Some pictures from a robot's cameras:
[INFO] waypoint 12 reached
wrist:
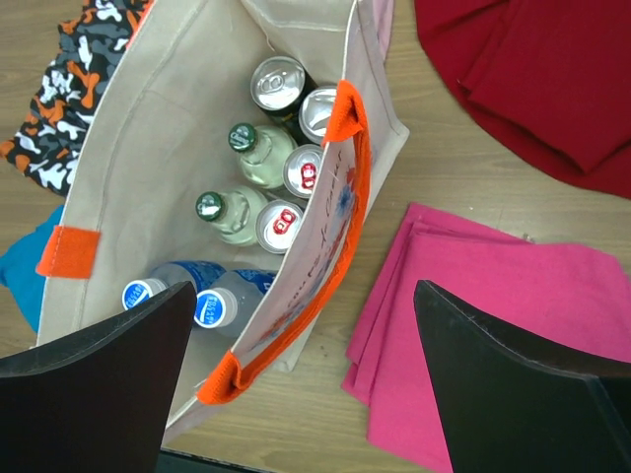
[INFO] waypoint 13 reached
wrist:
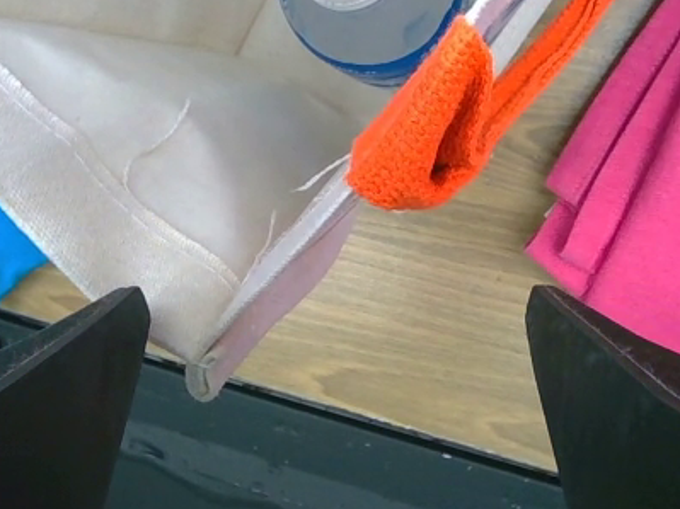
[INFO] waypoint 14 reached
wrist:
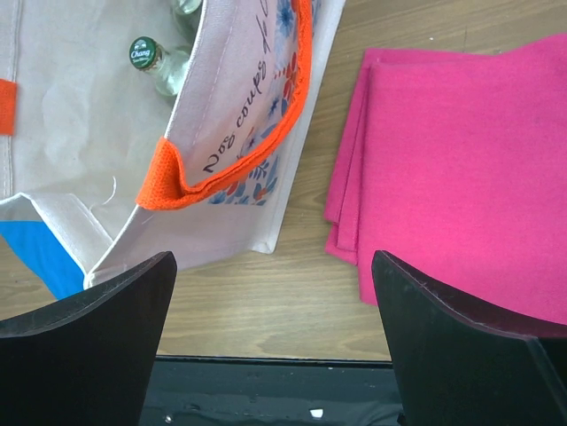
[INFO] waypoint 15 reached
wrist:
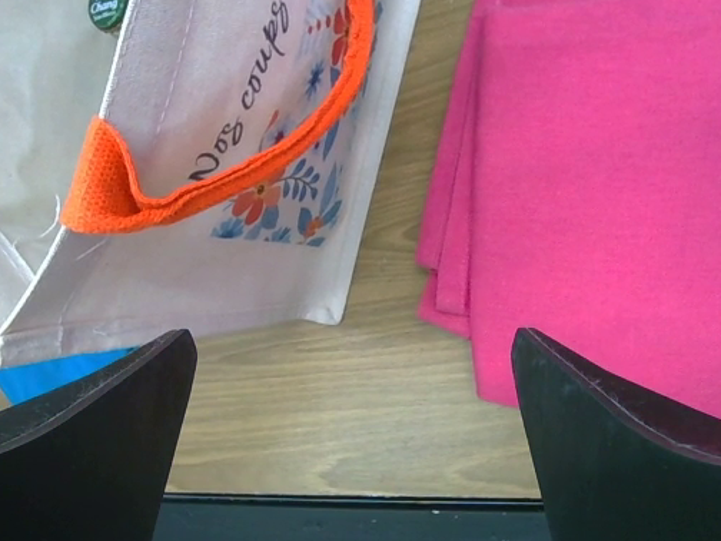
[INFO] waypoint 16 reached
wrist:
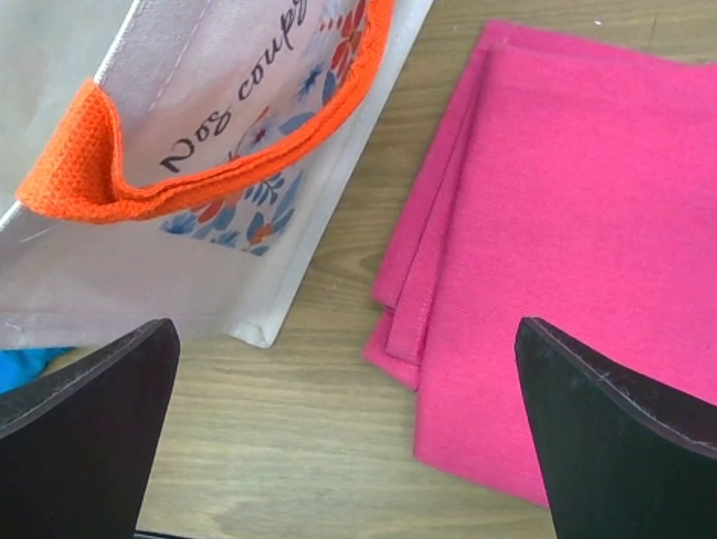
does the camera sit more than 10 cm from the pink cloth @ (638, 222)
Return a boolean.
True

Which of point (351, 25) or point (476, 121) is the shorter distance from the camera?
Closer: point (351, 25)

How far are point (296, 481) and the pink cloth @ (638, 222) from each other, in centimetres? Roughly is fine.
Just about 26 cm.

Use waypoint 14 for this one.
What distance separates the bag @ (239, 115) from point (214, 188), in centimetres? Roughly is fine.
Looks like 6 cm.

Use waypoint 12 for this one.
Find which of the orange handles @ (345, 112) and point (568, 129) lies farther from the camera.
Point (568, 129), by depth.

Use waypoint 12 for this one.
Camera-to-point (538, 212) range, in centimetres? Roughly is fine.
44 cm from the camera.

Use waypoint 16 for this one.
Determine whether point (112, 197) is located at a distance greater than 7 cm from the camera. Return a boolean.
True

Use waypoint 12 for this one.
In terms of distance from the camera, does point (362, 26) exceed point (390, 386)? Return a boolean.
False

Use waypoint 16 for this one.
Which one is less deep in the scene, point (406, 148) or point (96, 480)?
That would be point (96, 480).

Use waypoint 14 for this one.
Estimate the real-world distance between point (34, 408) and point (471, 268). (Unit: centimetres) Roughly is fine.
35 cm

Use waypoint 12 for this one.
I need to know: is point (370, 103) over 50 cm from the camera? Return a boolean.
False

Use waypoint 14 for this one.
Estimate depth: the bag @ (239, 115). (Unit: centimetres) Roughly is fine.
About 24 cm.

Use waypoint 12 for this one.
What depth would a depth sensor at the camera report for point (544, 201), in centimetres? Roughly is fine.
That's 44 cm.

